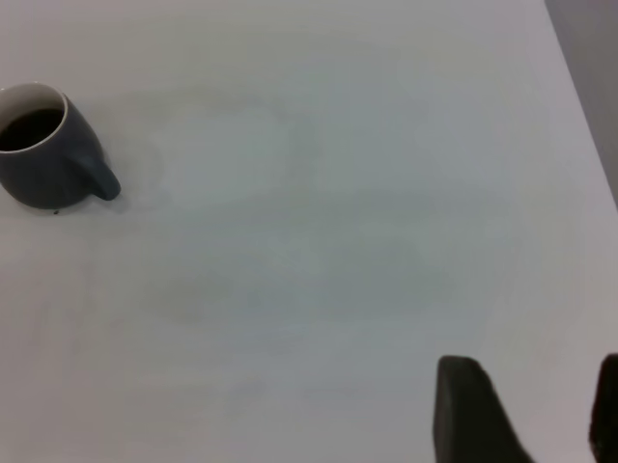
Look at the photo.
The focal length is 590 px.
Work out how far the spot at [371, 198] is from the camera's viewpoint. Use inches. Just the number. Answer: 21.8
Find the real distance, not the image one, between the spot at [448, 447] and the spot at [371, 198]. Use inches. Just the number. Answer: 18.5
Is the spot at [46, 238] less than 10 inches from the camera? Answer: no
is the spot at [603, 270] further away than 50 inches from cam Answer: no
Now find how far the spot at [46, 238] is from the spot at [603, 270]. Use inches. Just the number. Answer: 19.5
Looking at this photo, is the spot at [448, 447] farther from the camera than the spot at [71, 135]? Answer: no
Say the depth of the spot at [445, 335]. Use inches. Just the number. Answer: 19.3
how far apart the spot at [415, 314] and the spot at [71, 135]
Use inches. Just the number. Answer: 12.9
